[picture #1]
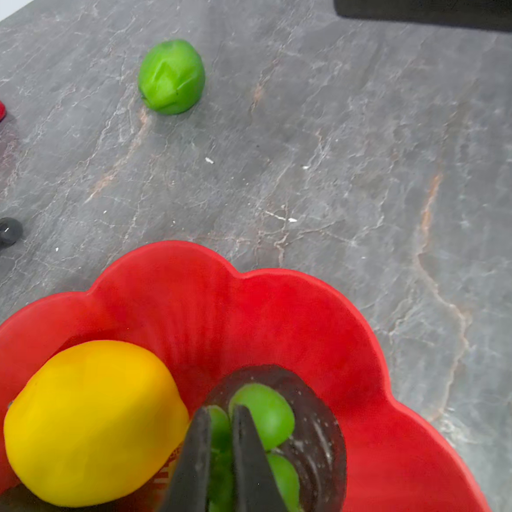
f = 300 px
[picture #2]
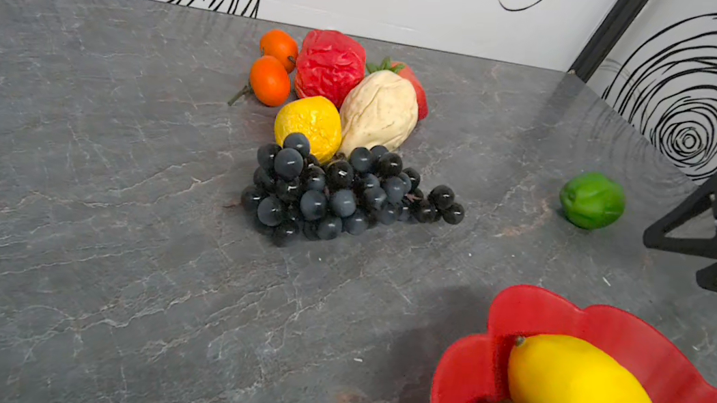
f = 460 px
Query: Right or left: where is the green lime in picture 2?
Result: right
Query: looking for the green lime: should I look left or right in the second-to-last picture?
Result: left
